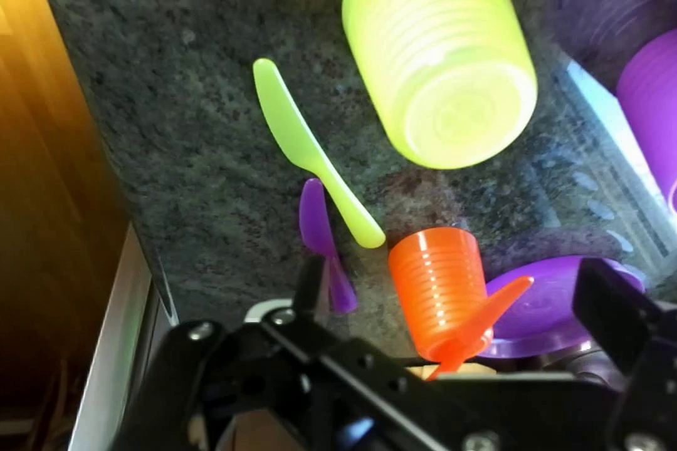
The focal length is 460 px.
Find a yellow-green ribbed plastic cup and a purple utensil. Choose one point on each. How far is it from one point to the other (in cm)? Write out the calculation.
Yellow-green ribbed plastic cup: pixel (440, 51), depth ≈ 15.6 cm
Purple utensil: pixel (314, 224), depth ≈ 33.6 cm
Gap across the image ≈ 8.5 cm
Depth gap = 33.6 − 15.6 = 18.0 cm
Distance = √(gap across the image² + depth gap²) = √(8.5² + 18.0²) = 19.9 cm
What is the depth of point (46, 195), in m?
1.50
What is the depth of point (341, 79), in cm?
24.8
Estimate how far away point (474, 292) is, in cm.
33.7
